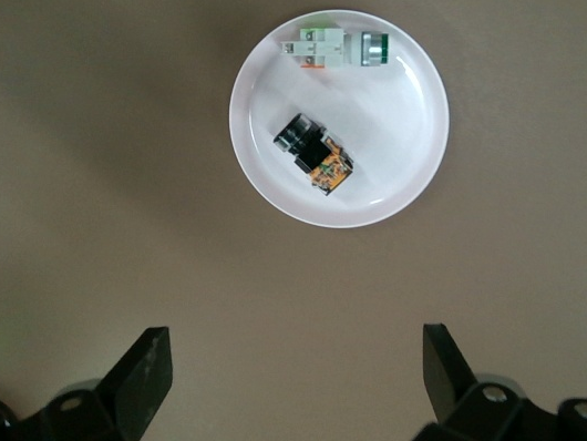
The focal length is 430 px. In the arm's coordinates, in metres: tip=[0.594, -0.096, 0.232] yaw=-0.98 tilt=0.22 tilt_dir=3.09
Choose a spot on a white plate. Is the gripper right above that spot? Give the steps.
White plate: pixel (384, 113)
Spot straight below the gripper: (342, 177)
Offset right in the picture ≈ 0.034 m
Offset up in the picture ≈ 0.051 m
Picture right, in the arm's axes = (cos(yaw), sin(yaw)) = (cos(-0.98), sin(-0.98)) = (0.557, -0.830)
Picture up, in the arm's axes = (-sin(yaw), cos(yaw)) = (0.830, 0.557)
Move = offset right × picture right + offset up × picture up = 0.034 × (0.557, -0.830) + 0.051 × (0.830, 0.557) = (0.061, 0.000) m
Target = tip + move = (0.594, -0.096) + (0.061, 0.000) = (0.655, -0.096) m
Distance to move = √(0.061² + 0.000²) = 0.061 m
Lined up (within 0.02 m)? 0.061 ≥ 0.02, so no
